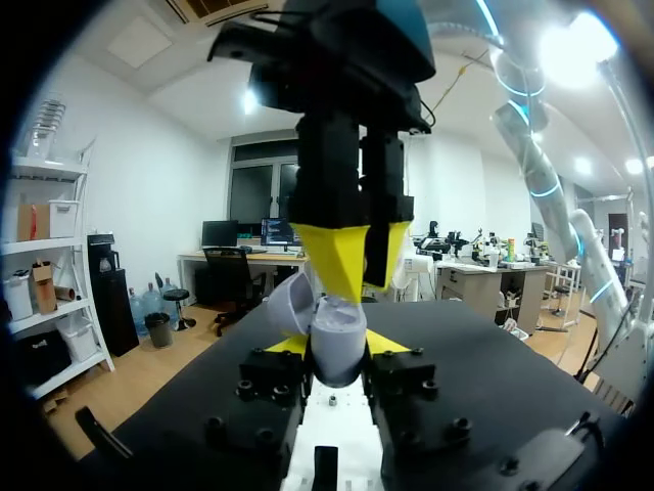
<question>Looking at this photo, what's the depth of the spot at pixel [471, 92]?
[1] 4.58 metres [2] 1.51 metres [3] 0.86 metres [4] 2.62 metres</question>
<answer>2</answer>
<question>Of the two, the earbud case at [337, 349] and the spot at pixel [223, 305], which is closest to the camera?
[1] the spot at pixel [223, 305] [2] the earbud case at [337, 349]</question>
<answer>2</answer>
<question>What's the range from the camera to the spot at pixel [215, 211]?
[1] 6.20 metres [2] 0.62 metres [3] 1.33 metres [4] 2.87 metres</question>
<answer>4</answer>
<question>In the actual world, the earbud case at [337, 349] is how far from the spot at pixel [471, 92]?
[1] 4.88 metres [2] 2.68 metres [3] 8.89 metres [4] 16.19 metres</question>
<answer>2</answer>
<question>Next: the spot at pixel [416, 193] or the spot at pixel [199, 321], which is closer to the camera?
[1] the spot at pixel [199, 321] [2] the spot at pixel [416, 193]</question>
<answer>1</answer>
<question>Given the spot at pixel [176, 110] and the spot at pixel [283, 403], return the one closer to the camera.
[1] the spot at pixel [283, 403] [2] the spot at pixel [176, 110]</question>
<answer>1</answer>
